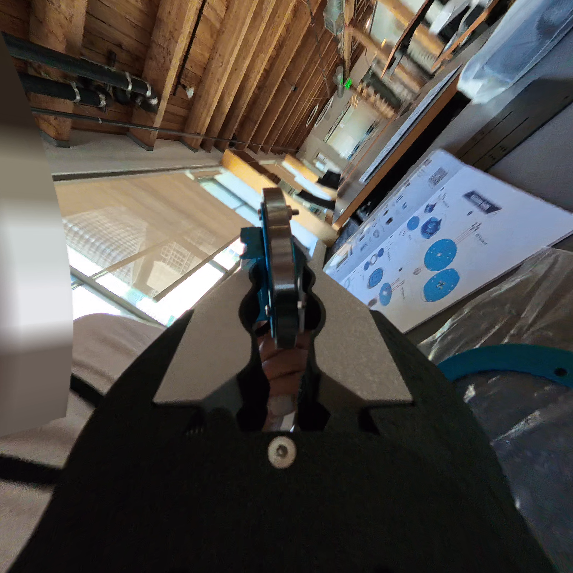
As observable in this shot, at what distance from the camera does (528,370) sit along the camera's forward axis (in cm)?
11.5

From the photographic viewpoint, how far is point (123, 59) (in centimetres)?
264.4

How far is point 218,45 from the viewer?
143.89 inches

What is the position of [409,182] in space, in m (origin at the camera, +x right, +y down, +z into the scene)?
(0.200, -0.169, 0.392)

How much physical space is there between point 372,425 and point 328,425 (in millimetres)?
12

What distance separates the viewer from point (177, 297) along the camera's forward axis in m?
2.30

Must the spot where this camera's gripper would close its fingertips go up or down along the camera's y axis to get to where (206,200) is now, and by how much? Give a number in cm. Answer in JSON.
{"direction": "up", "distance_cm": 123.8}

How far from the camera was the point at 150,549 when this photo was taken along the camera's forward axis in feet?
0.12

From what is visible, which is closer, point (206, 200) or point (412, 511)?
point (412, 511)

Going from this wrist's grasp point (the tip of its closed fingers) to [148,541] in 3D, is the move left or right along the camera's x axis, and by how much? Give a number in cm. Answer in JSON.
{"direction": "left", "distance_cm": 2.2}

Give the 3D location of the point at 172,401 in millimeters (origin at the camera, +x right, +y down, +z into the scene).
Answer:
(-30, 30, 63)

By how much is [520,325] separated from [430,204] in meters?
0.23

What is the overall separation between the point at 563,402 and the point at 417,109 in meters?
1.26

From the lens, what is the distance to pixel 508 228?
182mm

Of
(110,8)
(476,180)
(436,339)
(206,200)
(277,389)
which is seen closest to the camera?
(436,339)

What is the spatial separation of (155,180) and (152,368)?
3691mm

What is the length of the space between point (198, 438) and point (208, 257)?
274.5cm

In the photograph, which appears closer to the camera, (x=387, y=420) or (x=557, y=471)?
(x=387, y=420)

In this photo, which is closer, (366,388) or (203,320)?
(366,388)

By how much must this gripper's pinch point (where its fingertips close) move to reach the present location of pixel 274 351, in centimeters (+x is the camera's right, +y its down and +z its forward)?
(-1.0, 7.1, 5.6)

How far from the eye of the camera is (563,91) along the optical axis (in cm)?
22.8

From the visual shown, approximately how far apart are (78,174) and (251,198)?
9.925 feet

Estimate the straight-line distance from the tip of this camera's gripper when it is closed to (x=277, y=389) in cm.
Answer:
12.0

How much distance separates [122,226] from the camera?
223.7cm

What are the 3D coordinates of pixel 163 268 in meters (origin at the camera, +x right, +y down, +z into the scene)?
(-1.129, -0.163, 2.204)

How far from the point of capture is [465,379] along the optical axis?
0.14m

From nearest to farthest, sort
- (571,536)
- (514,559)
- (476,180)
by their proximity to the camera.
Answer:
1. (514,559)
2. (571,536)
3. (476,180)
